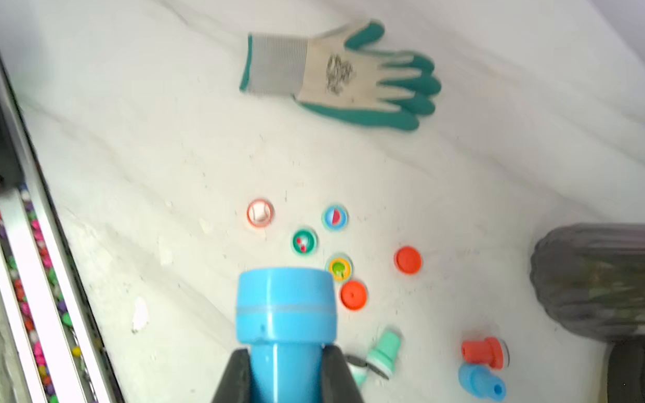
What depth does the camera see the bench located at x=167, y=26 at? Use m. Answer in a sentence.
The bench located at x=167, y=26 has a depth from the camera of 0.383 m.
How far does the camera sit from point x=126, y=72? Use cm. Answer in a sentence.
Point x=126, y=72 is at a depth of 36.4 cm.
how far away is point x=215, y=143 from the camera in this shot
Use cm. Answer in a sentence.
The distance between the lens and point x=215, y=143 is 36.7 cm.
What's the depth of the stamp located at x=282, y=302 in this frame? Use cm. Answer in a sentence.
The stamp located at x=282, y=302 appears at a camera distance of 8.4 cm.
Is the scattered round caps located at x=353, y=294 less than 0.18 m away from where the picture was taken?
no
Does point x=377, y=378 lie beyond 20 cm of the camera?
yes
